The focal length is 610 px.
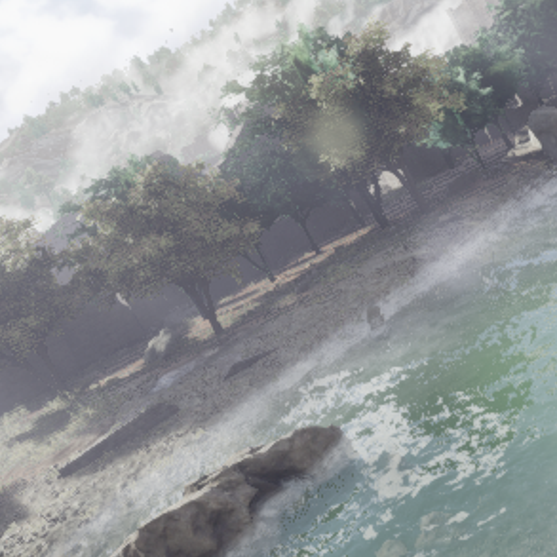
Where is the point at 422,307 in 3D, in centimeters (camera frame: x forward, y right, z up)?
(2360, 573, -106)

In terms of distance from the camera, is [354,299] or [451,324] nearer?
[451,324]

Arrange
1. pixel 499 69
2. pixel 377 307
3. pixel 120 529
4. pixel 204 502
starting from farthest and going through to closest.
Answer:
pixel 499 69
pixel 377 307
pixel 120 529
pixel 204 502

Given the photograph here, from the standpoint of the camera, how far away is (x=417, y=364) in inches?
791

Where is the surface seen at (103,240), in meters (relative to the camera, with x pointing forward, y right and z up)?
(27.36, -7.10, 1.81)

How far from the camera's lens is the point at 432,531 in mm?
12474

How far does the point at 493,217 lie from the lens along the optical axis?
97.5ft

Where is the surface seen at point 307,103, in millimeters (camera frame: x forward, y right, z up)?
(34536, 1721, 10220)

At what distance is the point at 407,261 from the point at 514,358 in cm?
1143

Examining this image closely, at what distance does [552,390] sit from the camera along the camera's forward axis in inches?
588

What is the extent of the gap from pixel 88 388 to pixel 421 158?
34.4 metres

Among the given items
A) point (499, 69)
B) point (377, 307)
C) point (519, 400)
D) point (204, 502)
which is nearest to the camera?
point (204, 502)

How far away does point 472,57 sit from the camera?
3933cm

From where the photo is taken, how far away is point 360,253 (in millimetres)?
32700

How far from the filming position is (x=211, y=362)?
2661cm

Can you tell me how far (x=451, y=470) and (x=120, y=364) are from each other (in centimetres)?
2358

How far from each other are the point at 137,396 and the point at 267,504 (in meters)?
12.6

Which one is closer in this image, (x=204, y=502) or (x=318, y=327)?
(x=204, y=502)

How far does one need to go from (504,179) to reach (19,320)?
2604cm

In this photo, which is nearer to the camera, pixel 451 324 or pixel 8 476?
pixel 451 324

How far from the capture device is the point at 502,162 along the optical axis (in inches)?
1510

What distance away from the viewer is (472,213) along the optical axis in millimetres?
31206

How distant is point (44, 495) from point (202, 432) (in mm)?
4958
